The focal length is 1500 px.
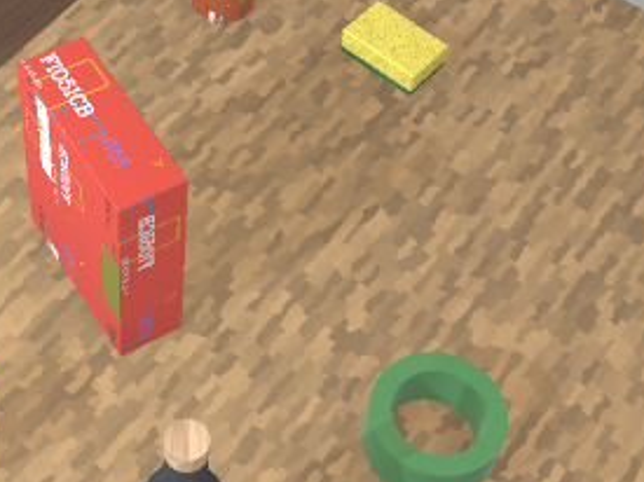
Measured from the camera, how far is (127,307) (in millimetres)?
1205

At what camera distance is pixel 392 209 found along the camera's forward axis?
138.0 centimetres

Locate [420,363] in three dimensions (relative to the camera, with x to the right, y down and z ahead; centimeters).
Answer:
(8.0, 10.0, 123.3)

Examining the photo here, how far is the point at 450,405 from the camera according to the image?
4.160ft

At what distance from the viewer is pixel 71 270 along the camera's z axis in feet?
4.216

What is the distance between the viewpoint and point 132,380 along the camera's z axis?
4.105 feet

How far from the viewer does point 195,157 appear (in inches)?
54.77

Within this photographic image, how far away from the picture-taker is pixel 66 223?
123.3 centimetres

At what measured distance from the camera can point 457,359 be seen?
4.066ft

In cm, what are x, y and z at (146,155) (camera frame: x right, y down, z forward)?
(-13.2, -6.4, 112.2)

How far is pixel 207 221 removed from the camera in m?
1.351
